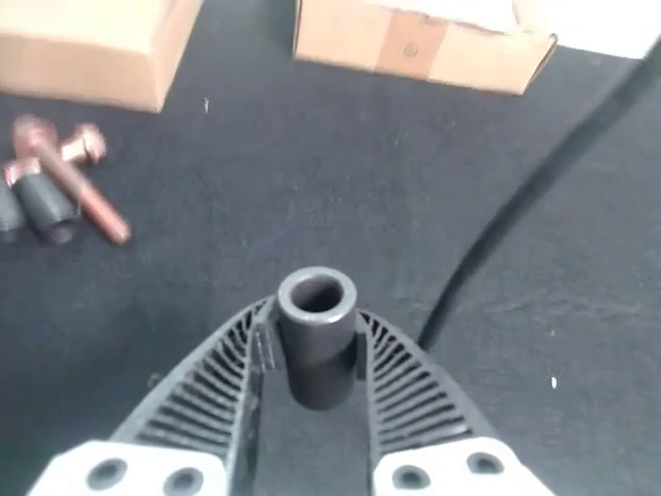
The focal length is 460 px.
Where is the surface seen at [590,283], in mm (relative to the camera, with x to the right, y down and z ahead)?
(140, 20, 264)

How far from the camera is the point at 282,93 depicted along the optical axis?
307mm

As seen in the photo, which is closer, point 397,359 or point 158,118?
point 397,359

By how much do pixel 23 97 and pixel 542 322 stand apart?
30.7 cm

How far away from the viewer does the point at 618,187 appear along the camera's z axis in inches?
12.68

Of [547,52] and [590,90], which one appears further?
[590,90]

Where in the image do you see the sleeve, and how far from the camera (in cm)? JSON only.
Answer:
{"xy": [315, 346], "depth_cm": 11.4}

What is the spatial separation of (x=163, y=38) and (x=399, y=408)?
0.824 feet

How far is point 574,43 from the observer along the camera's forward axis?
17.46 inches

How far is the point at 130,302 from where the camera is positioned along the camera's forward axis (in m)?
0.203

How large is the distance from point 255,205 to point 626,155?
28.0cm

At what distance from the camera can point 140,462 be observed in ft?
0.242

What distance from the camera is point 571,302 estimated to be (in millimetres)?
253

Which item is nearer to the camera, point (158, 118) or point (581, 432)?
point (581, 432)

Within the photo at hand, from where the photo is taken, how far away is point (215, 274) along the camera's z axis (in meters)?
0.219

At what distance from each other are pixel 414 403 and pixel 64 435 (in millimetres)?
142

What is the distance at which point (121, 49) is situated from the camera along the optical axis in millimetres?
242

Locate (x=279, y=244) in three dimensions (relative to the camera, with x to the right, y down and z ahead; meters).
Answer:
(-0.032, -0.002, 0.237)
